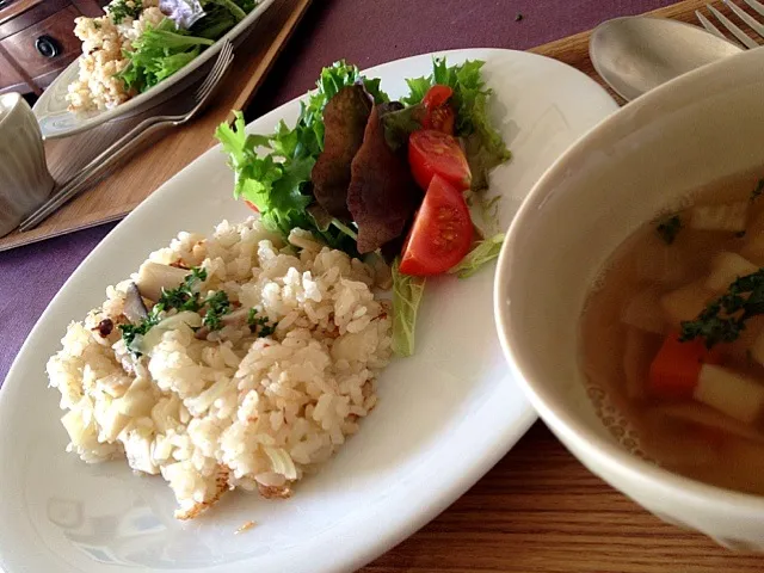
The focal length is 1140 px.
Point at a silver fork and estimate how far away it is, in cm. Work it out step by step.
Position in the image: (131, 141)
Opposite edges: (19, 229), (232, 60)
Apparent size = √((232 - 19)² + (229 - 60)²) = 272 px
Physical size ≈ 15.7 cm
Distance from the camera = focal length · physical size / apparent size = 1140 · 15.7 / 272 = 65.8 cm
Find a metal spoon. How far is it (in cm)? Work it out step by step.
Position in the image: (651, 53)
Opposite edges: (591, 57), (740, 48)
Apparent size = √((740 - 591)² + (57 - 48)²) = 149 px
Physical size ≈ 5.4 cm
Distance from the camera = focal length · physical size / apparent size = 1140 · 5.4 / 149 = 41.3 cm
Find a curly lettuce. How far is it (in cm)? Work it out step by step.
Position in the image: (291, 161)
Opposite edges: (270, 226), (325, 68)
Apparent size = √((325 - 270)² + (226 - 68)²) = 167 px
Physical size ≈ 7.4 cm
Distance from the camera = focal length · physical size / apparent size = 1140 · 7.4 / 167 = 50.5 cm
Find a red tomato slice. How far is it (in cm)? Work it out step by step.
Position in the image: (438, 232)
Opposite edges: (421, 276), (454, 186)
Apparent size = √((454 - 421)² + (276 - 186)²) = 96 px
Physical size ≈ 3.8 cm
Distance from the camera = focal length · physical size / apparent size = 1140 · 3.8 / 96 = 45.1 cm
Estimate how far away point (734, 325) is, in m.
0.31
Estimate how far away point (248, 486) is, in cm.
40.8
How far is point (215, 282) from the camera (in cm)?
48.0
